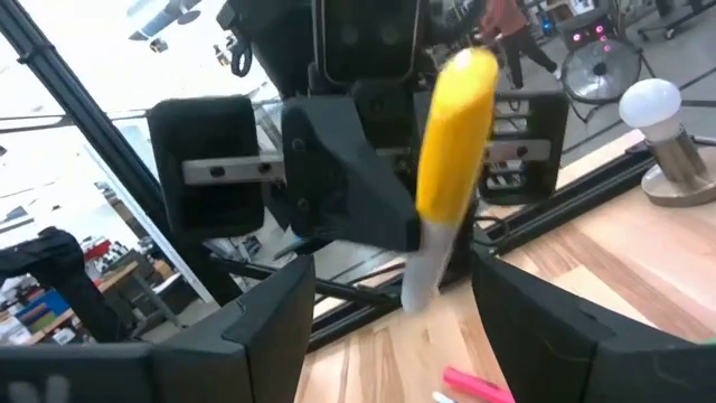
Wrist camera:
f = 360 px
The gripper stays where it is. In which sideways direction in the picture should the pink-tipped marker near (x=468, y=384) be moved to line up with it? left
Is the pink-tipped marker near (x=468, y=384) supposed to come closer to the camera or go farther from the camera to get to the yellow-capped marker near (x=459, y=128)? closer
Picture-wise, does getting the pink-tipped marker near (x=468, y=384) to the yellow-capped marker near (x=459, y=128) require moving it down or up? up
